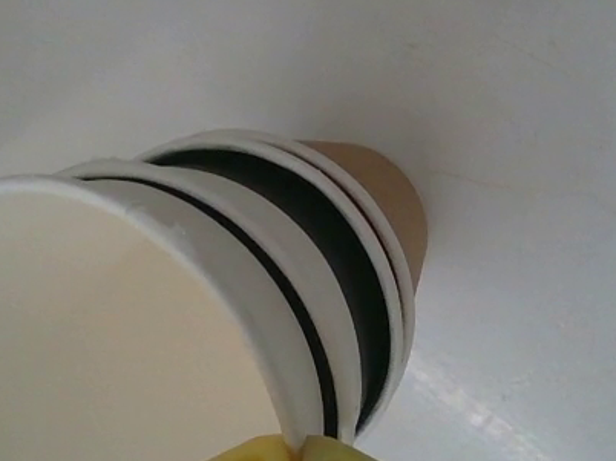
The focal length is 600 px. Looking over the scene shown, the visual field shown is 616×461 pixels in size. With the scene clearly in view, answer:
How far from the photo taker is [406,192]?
222mm

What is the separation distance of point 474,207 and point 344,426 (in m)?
0.131

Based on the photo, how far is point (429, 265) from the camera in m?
0.230

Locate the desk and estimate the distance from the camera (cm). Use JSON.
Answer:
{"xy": [598, 132], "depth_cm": 20.0}

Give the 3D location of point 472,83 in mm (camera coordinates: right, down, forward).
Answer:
(57, -50, 210)

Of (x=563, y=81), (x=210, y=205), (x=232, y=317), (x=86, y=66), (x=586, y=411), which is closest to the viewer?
(x=232, y=317)

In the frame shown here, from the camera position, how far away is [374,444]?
0.842 feet

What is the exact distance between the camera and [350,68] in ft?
0.736

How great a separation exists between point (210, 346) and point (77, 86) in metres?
0.166

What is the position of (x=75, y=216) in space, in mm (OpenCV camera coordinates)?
(-48, -3, 124)

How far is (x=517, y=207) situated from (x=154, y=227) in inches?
6.36

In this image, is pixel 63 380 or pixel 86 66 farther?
pixel 86 66

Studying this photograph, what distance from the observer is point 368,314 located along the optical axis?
134mm

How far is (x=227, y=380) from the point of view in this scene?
0.515 ft

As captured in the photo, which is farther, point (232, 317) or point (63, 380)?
point (63, 380)

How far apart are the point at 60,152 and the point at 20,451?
18.3 cm

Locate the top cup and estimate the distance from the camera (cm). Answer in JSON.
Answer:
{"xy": [109, 346], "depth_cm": 14.8}

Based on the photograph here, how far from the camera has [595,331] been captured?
21.4cm

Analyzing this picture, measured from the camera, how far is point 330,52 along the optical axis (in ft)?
0.741
